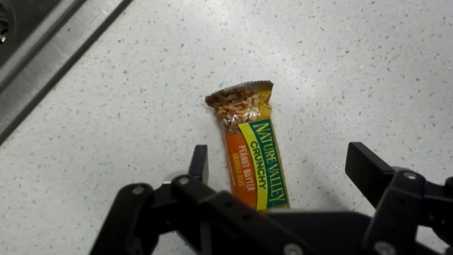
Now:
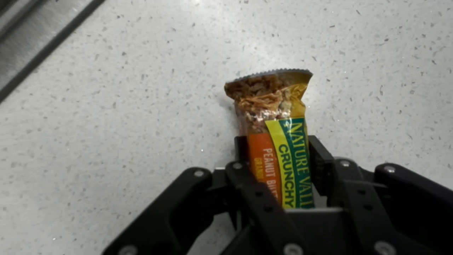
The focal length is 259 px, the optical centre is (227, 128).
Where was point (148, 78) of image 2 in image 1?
[146, 91]
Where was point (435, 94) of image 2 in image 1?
[390, 97]
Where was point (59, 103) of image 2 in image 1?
[74, 115]
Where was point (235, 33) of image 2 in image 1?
[218, 50]
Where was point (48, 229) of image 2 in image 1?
[69, 218]
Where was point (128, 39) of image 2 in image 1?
[128, 59]
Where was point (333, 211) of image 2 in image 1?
on the gripper
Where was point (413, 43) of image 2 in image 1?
[370, 54]
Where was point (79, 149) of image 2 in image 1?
[91, 152]
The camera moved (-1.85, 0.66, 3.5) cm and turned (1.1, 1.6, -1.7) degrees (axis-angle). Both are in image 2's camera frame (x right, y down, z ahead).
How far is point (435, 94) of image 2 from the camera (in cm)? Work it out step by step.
In image 1: (390, 97)
Lens distortion: small
With the camera's turn undone = (390, 97) rotated by (-1.1, -1.6, 1.7) degrees = (381, 107)
Parallax in x = 381 - 435 = -54 px
Pixels from centre = 381 - 227 = 154 px
Depth = (focal length × move right - pixels from centre × move ahead) / parallax = (259 × (-1.85) - 154 × 3.5) / (-54) = (-479.15 - 539) / (-54) = -1018.15 / (-54) = 18.9 cm
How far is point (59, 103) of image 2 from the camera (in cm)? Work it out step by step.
In image 1: (74, 115)
Lens distortion: small
With the camera's turn undone = (74, 115) rotated by (-1.1, -1.6, 1.7) degrees = (65, 115)
Parallax in y = 115 - 103 = 12 px
Pixels from centre = 115 - 128 = -13 px
Depth = (focal length × move down - pixels from centre × move ahead) / parallax = (259 × 0.66 - (-13) × 3.5) / 12 = (170.94 - (-45.5)) / 12 = 216.44 / 12 = 18.0 cm
